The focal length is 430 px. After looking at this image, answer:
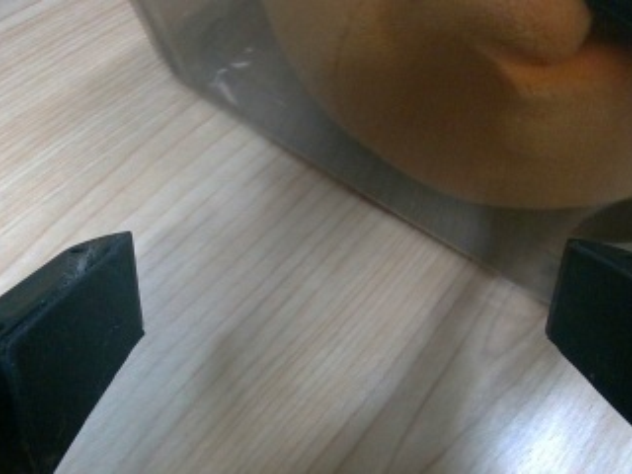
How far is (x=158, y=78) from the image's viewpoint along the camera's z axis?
158 millimetres

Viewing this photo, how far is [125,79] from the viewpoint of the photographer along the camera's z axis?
0.157 metres

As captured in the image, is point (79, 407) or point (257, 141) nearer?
point (79, 407)

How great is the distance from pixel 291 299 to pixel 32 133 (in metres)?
0.108

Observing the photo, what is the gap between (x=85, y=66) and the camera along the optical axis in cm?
15.9

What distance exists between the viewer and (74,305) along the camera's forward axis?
0.068 metres

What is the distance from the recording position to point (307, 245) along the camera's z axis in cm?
13.4

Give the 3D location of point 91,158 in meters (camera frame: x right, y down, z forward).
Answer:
(-0.076, -0.026, 0.143)

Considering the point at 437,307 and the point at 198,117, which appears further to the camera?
the point at 198,117

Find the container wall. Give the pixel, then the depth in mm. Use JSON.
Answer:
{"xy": [399, 204], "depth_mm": 138}

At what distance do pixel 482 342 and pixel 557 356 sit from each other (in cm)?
2.2

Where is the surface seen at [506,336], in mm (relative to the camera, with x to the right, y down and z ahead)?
(55, 29, 126)

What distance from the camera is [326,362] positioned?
0.121 metres

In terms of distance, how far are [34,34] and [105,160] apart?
0.070 metres

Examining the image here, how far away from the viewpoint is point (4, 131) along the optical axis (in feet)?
0.479

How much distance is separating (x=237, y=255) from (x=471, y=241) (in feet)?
0.236

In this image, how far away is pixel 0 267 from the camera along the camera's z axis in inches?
4.99
